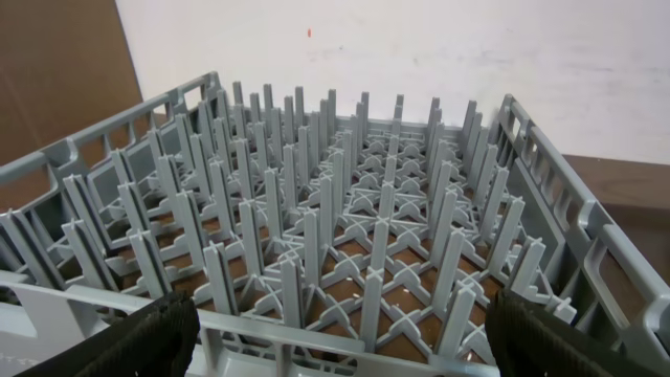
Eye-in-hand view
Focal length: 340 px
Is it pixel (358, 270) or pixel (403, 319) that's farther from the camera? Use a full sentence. Comparing pixel (358, 270) with pixel (403, 319), the object at greater depth is pixel (358, 270).
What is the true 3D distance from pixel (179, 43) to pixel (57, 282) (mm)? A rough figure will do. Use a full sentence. Between pixel (179, 43) and pixel (57, 282), the distance is 467 millimeters.
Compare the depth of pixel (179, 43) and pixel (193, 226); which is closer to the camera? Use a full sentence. Out of pixel (179, 43) and pixel (193, 226), closest to the camera is pixel (193, 226).
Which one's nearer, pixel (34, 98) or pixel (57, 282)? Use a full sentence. Comparing pixel (34, 98) and pixel (57, 282), the smaller distance from the camera belongs to pixel (57, 282).
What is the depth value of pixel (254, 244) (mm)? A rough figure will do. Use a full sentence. The distance between the lens and pixel (254, 244) is 282 millimeters.
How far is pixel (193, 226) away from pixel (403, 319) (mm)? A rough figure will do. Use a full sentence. The distance from pixel (193, 226) to pixel (403, 319) is 187 millimeters.
